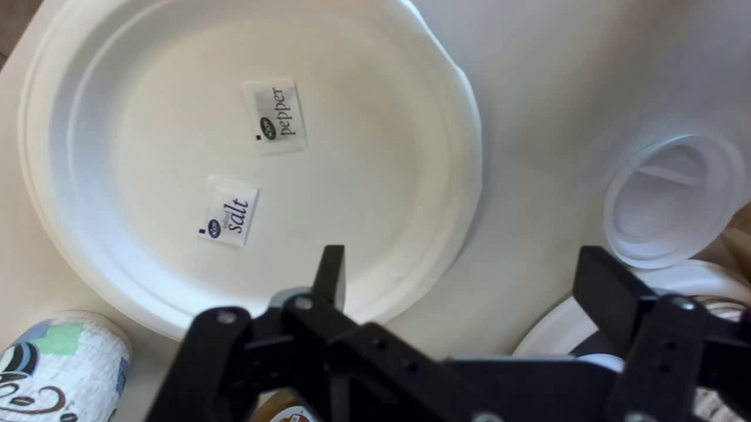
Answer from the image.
Input: Reading the picture like a line of English text, which of the pepper packet located at x=275, y=115 or the patterned paper cup located at x=70, y=369 would you reach first?
Output: The patterned paper cup
Input: If the camera image were flipped horizontally, on which side of the patterned paper cup located at x=70, y=369 would the pepper packet located at x=275, y=115 appear, left or right?
Output: Left
